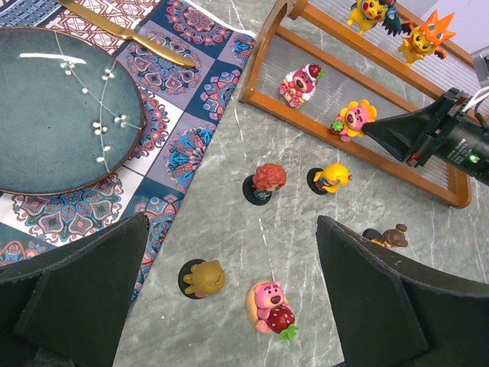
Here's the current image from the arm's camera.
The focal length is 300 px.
Left or right: where is the strawberry seen at 280,320 relative to the jaws?
(A) right (B) left
(A)

the pink toy seen at 298,87 less than 18 centimetres from the end effector fingertips
(A) No (B) Yes
(A)

Of the dark teal plate seen at 56,78 and the brown toy seen at 201,278, which do my fingertips lie closer to?
(A) the dark teal plate (B) the brown toy
(B)

Tell me the distance between the camera and the strawberry seen at 280,320.
(A) 33.6 centimetres (B) 18.6 centimetres (C) 10.3 centimetres
(A)

